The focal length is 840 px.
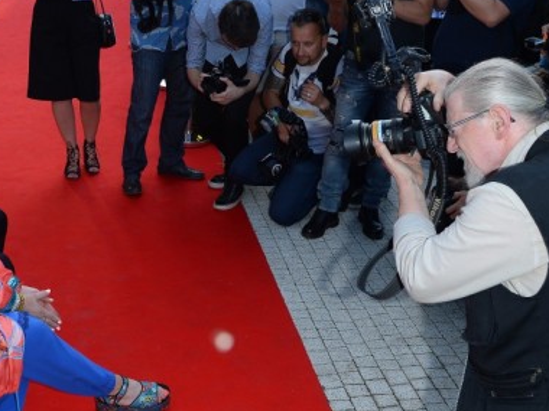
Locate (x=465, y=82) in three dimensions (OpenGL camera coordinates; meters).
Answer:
(0.47, 0.30, -2.12)

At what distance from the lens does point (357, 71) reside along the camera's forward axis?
14.8ft

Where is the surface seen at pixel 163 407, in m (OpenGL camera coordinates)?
(-0.44, -0.81, -3.38)

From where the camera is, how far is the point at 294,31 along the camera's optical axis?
15.7ft

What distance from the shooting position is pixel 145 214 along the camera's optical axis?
506cm

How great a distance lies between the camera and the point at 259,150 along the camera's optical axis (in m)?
5.08

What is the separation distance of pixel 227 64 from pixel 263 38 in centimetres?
27

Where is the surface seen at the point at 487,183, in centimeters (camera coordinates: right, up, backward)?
(47, 5, -192)

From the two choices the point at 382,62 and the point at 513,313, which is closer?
the point at 513,313

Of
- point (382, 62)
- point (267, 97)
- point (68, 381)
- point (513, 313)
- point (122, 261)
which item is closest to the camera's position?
point (513, 313)

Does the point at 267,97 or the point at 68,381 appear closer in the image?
the point at 68,381

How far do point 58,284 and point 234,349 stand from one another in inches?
41.0

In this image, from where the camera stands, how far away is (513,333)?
1938 mm

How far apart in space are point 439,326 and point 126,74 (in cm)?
458

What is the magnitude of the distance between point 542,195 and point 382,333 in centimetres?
230

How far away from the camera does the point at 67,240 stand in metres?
4.69

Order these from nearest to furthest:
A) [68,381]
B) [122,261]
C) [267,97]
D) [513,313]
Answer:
[513,313]
[68,381]
[122,261]
[267,97]

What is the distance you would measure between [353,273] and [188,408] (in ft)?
4.73

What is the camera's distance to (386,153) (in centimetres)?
237

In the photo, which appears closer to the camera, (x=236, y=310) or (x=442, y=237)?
(x=442, y=237)

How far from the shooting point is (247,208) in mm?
5275

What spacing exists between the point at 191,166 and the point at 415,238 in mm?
3814

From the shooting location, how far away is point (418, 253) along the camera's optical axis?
2.05m
